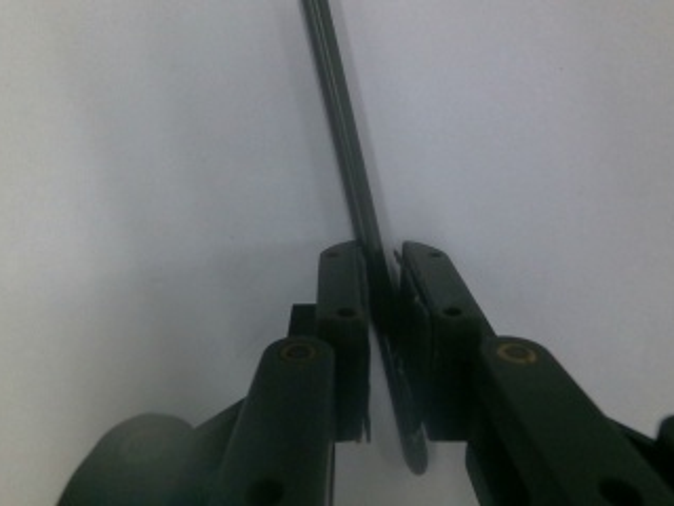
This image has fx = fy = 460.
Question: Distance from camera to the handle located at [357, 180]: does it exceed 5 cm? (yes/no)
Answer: yes

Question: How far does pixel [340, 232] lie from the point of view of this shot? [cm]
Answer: approximately 10.8 cm

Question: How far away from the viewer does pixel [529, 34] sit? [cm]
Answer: approximately 10.2 cm

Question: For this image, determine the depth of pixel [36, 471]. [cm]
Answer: approximately 11.7 cm

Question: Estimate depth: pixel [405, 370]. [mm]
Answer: approximately 88 mm

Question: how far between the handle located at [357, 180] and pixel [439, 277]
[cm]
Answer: approximately 3.5 cm

